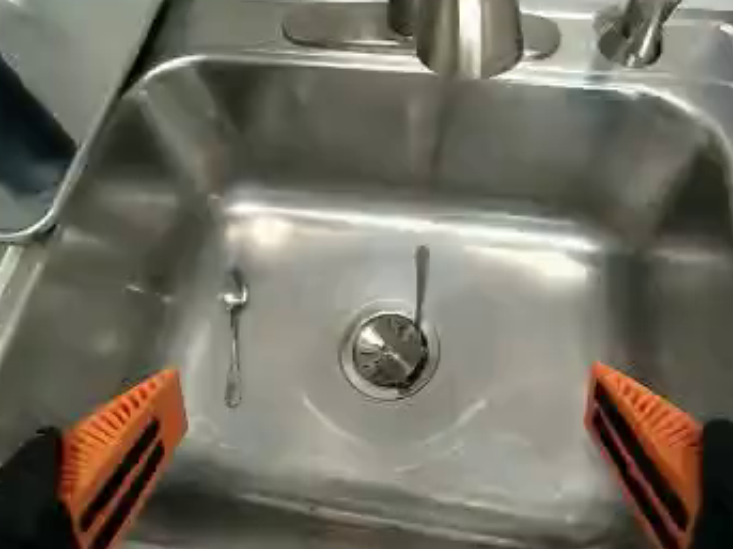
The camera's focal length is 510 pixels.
Does the photo show a metal sink? -> Yes
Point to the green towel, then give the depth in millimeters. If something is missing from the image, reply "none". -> none
Are the camera and the spoon seen at column 236, row 327 less than 870 millimeters apart? If something is missing from the image, reply "none". -> Yes
Give the depth of the spot at column 402, row 18 relative to the camera. Report lengths in millimeters. A rough figure will do. Use a full sentence. -> In this image, the depth of the spot at column 402, row 18 is roughly 443 millimeters.
